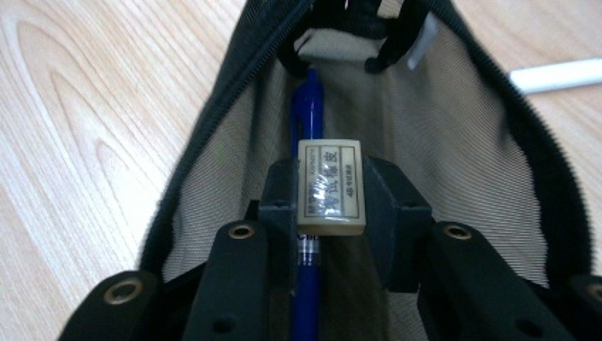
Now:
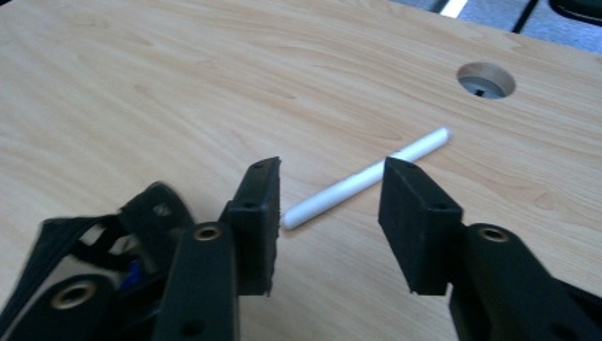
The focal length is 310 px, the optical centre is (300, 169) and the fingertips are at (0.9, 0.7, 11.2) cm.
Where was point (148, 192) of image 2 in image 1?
out of view
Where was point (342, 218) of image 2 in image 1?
[568, 106]
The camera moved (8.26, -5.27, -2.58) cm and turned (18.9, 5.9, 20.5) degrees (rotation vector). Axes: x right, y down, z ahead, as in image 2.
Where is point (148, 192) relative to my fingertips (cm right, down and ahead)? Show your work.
Same point in image 1: out of view, so can't triangulate
Depth ≈ 15.8 cm
Right of the camera = (x − centre x) × depth / focal length = (148 − 300) × 15.8 / 310 = -7.7 cm
Down from the camera = (y − centre y) × depth / focal length = (192 − 169) × 15.8 / 310 = 1.2 cm
From the fingertips = (right, down, depth) − fingertips = (-7.7, 1.2, 15.8) − (0.9, 0.7, 11.2) = (-8.6, 0.5, 4.6) cm
Between the fingers? no
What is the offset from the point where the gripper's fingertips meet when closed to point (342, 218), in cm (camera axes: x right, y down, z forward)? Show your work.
Same point in image 1: (568, 106)
Lens distortion: small
With the camera's turn undone = (568, 106) rotated by (-18.9, -5.9, -20.5) degrees = (489, 134)
Disparity in x = 489 − 342 = 147 px
Pixels from centre = 489 − 300 = 189 px
Depth = (focal length × move right − pixels from centre × move ahead) / disparity = (310 × 8.26 − 189 × (-2.58)) / 147 = (2560.6 − (-487.62)) / 147 = 3048.22 / 147 = 20.7 cm
Right of the camera = (x − centre x) × depth / focal length = (342 − 300) × 20.7 / 310 = 2.8 cm
Down from the camera = (y − centre y) × depth / focal length = (218 − 169) × 20.7 / 310 = 3.3 cm
From the fingertips = (right, down, depth) − fingertips = (2.8, 3.3, 20.7) − (0.9, 0.7, 11.2) = (1.9, 2.6, 9.5) cm
Between the fingers? no
